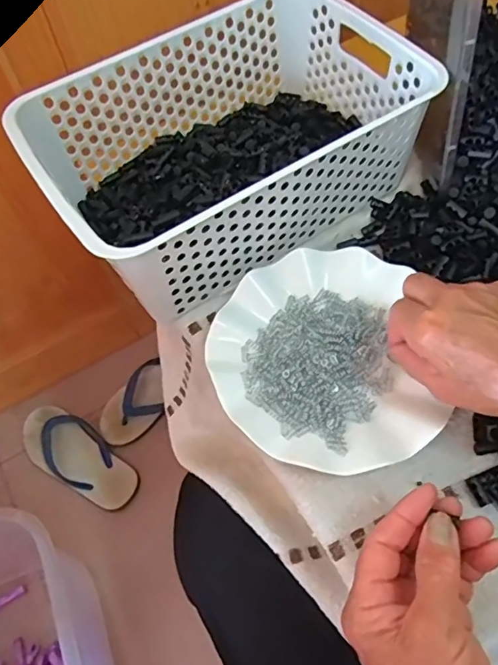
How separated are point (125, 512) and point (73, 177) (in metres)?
0.566

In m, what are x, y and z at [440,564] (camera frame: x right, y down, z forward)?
(0.103, 0.125, 0.279)

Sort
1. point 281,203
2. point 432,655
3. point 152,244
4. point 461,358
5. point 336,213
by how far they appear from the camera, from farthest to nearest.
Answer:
point 336,213, point 281,203, point 152,244, point 461,358, point 432,655

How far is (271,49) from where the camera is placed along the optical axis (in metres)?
0.519

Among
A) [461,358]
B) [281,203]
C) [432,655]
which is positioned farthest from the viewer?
[281,203]

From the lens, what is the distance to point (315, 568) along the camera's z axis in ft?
1.310

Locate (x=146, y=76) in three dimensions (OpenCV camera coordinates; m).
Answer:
(-0.091, -0.228, 0.467)

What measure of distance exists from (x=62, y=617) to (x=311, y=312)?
434 mm

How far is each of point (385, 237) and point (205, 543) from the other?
0.307m

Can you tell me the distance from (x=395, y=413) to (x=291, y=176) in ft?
0.617

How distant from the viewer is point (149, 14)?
1.843 feet

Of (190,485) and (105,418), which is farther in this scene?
(105,418)

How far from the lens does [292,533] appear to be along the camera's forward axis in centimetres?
41.2

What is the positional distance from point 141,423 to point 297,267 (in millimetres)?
566

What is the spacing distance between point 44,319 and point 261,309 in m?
0.551

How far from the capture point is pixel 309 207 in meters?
0.422

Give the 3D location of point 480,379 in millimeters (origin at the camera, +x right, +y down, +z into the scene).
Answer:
(138, 28, 308)

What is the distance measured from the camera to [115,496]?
848 mm

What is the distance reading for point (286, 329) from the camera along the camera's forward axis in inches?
16.49

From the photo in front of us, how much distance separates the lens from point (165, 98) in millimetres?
490

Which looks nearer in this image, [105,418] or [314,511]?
[314,511]

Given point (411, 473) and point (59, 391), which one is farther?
point (59, 391)

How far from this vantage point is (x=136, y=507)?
0.859 m
